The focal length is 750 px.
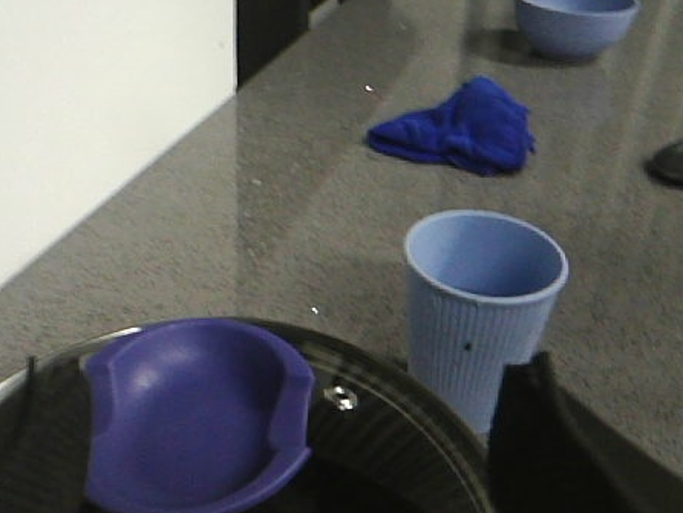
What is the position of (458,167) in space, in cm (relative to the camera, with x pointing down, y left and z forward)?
(-8.3, -11.0, 71.0)

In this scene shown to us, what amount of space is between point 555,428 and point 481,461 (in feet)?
0.514

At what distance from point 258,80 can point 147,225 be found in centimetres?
32.9

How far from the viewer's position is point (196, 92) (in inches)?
29.42

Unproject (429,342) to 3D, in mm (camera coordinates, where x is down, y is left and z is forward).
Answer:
(45, -46, 405)

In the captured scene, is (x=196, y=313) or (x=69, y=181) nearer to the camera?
(x=196, y=313)

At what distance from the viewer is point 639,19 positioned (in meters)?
1.135

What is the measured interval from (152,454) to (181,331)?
0.033m

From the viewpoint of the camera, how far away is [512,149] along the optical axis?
27.52 inches

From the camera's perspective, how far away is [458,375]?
1.335 ft

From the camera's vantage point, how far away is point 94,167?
0.600m

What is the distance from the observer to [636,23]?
1.119 metres

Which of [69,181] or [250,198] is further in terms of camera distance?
[250,198]

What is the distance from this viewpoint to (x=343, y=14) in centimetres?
109.7

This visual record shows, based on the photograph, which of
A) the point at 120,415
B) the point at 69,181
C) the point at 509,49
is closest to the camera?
the point at 120,415

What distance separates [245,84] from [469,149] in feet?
0.933

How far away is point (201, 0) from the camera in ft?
2.332

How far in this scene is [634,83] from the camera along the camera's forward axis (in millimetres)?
909

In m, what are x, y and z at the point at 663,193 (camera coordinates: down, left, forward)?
(-0.057, -0.283, 0.687)

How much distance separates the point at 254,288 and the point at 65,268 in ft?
0.453

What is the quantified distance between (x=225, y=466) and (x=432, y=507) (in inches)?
3.22

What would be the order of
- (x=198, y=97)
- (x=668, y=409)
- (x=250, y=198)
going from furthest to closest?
(x=198, y=97) > (x=250, y=198) > (x=668, y=409)

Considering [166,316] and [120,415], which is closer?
[120,415]
